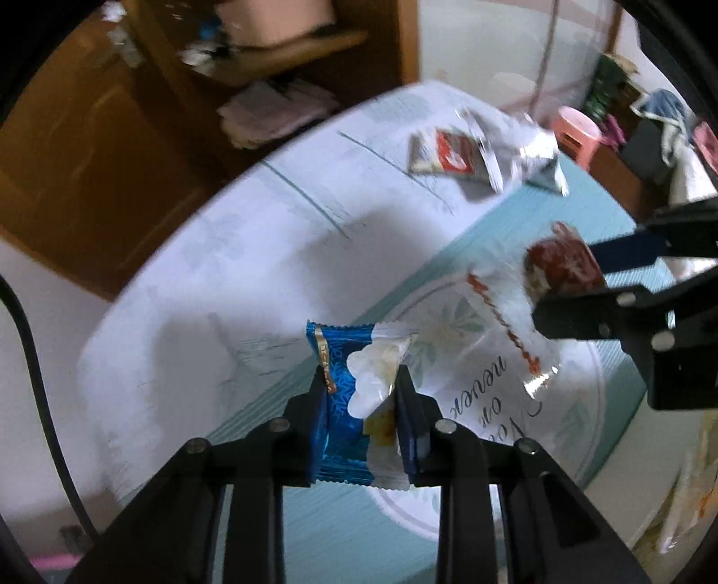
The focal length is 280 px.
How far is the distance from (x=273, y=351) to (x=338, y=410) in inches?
4.28

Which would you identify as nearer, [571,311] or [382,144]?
[571,311]

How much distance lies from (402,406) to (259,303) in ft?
0.505

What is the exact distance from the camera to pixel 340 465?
0.302 ft

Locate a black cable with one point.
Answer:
[27, 341]

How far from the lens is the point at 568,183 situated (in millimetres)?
208

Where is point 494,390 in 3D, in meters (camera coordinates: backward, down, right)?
(-0.163, 0.057, 0.093)

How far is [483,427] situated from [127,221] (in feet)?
4.150

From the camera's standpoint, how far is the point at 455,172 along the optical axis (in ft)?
0.699

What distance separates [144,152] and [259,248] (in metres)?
0.938

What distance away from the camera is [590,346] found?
159 millimetres

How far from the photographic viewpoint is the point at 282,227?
0.228 metres

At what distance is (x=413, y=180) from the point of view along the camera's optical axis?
22.6 cm

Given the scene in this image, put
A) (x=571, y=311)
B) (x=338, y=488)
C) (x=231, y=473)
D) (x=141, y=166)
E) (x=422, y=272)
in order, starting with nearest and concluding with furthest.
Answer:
(x=231, y=473) < (x=571, y=311) < (x=338, y=488) < (x=422, y=272) < (x=141, y=166)

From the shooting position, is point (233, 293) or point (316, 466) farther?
point (233, 293)

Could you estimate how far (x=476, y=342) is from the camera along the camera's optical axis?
0.175 meters

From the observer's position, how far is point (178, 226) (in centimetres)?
100.3

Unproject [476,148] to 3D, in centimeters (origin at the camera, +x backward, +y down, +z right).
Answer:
(-21.3, -14.9, 11.3)
